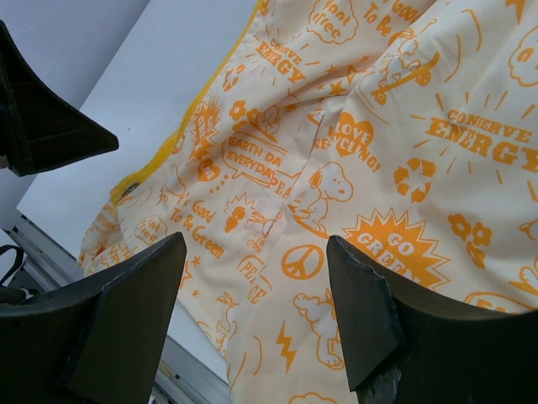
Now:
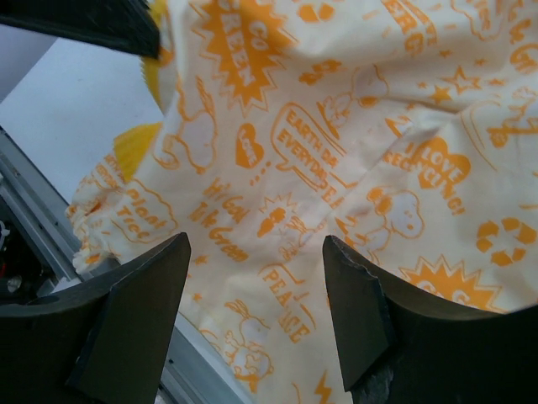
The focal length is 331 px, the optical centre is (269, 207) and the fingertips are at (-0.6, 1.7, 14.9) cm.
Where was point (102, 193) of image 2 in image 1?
[102, 235]
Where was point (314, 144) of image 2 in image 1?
[254, 151]
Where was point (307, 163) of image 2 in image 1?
[251, 167]
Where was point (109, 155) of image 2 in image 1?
[106, 205]
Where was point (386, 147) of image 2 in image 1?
[313, 136]
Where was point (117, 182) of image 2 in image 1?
[111, 222]
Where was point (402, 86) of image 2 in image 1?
[308, 93]
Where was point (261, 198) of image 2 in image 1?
[223, 202]
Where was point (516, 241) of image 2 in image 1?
[423, 177]
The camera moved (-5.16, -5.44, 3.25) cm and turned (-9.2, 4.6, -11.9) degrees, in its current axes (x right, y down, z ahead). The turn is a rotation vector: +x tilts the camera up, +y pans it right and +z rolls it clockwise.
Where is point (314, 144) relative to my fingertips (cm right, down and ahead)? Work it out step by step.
In image 1: (254, 151)
Lens distortion: small
Without the rotation = (254, 151) rotated by (9.2, -4.6, 11.9) degrees = (244, 89)
Shift in x = 244 - 314 = -70 px
Pixels from centre = 244 - 269 = -25 px
Depth = (focal length * move right - pixels from centre * move ahead) / shift = (331 * (-5.16) - (-25) * 3.25) / (-70) = (-1707.96 - (-81.25)) / (-70) = -1626.71 / (-70) = 23.2 cm
Right of the camera = (x - centre x) * depth / focal length = (314 - 269) * 23.2 / 331 = 3.2 cm
Down from the camera = (y - centre y) * depth / focal length = (144 - 207) * 23.2 / 331 = -4.4 cm
Offset = (right, down, depth) - fingertips = (3.2, -4.4, 23.2) - (-0.6, 1.7, 14.9) = (3.8, -6.1, 8.3) cm
Is that point where the fingertips would close? no
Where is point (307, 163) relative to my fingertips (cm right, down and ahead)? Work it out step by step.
In image 1: (251, 167)
Lens distortion: small
Without the rotation = (251, 167) rotated by (9.2, -4.6, 11.9) degrees = (238, 106)
Shift in x = 238 - 307 = -69 px
Pixels from centre = 238 - 269 = -31 px
Depth = (focal length * move right - pixels from centre * move ahead) / shift = (331 * (-5.16) - (-31) * 3.25) / (-69) = (-1707.96 - (-100.75)) / (-69) = -1607.21 / (-69) = 23.3 cm
Right of the camera = (x - centre x) * depth / focal length = (307 - 269) * 23.3 / 331 = 2.7 cm
Down from the camera = (y - centre y) * depth / focal length = (163 - 207) * 23.3 / 331 = -3.1 cm
Offset = (right, down, depth) - fingertips = (2.7, -3.1, 23.3) - (-0.6, 1.7, 14.9) = (3.3, -4.8, 8.4) cm
Is that point where the fingertips would close? no
